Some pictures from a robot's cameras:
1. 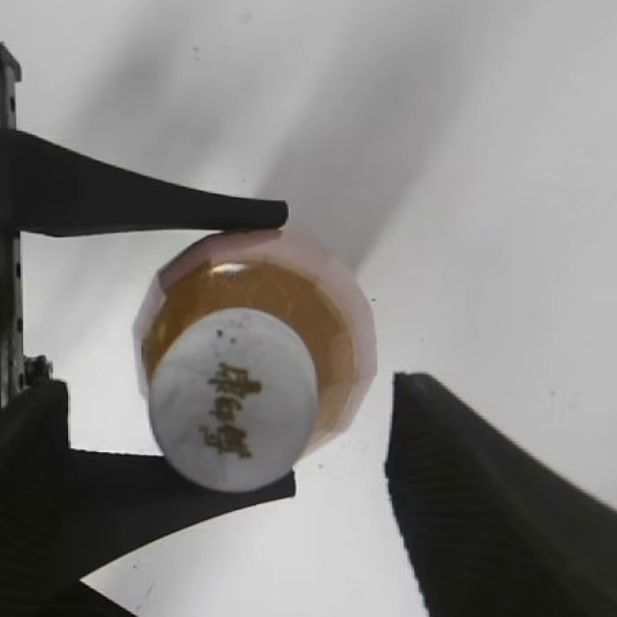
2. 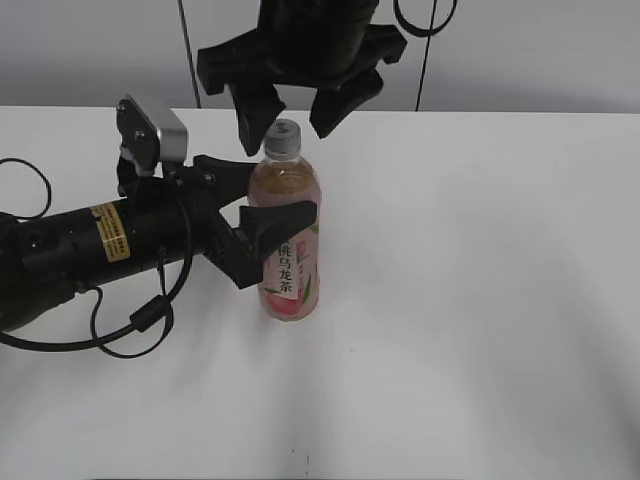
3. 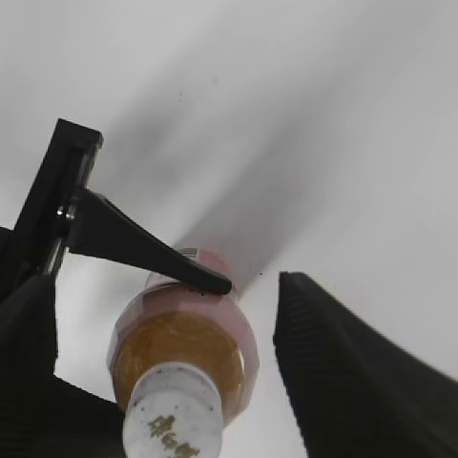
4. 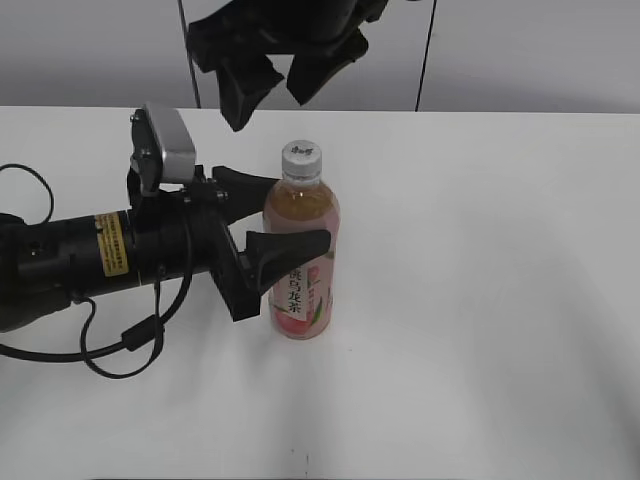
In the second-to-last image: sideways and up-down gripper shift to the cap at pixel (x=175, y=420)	Right 0.2 centimeters, down 5.1 centimeters.
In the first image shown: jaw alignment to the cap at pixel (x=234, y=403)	Right 0.1 centimeters, up 0.7 centimeters.
